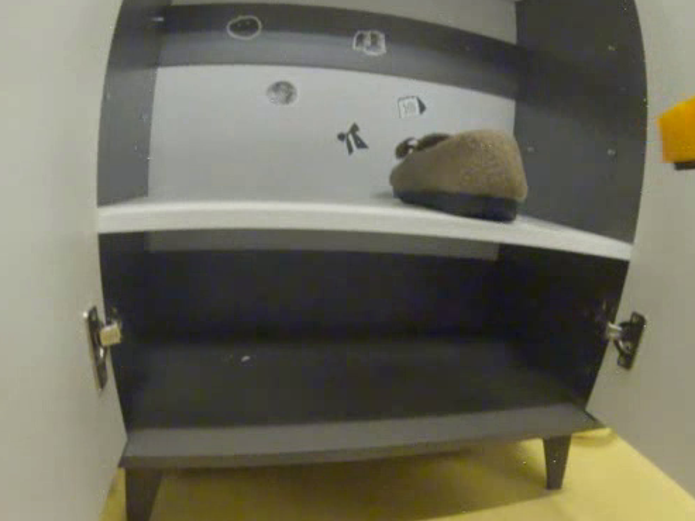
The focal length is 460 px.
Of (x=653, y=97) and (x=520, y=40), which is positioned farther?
(x=520, y=40)

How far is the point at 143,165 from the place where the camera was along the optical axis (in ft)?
1.602

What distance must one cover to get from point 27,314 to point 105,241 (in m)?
0.138

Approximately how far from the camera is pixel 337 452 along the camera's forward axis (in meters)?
0.322

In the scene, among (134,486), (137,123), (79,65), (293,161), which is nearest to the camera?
(79,65)

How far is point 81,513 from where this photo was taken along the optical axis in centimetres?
19.1

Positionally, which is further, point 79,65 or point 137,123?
point 137,123

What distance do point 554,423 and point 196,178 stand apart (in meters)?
0.513

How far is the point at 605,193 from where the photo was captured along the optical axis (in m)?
0.434

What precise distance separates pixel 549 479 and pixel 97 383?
446 mm

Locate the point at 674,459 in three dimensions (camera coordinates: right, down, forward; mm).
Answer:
(288, 170, 274)

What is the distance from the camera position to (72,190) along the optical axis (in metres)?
0.230

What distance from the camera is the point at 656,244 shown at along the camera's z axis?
1.185ft

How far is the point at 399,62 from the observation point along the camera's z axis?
56.2 cm

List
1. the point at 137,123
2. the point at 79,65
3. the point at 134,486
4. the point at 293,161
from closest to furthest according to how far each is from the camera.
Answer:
1. the point at 79,65
2. the point at 134,486
3. the point at 137,123
4. the point at 293,161

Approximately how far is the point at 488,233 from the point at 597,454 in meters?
0.381

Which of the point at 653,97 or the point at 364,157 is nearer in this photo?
the point at 653,97

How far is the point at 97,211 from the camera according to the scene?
277 millimetres

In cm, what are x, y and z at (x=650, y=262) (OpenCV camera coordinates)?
(28.9, -1.6, 36.4)

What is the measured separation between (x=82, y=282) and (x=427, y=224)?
9.05 inches

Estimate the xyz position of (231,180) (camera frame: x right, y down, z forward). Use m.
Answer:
(-0.142, -0.118, 0.549)

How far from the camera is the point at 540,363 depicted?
495 mm

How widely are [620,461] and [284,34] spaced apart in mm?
749
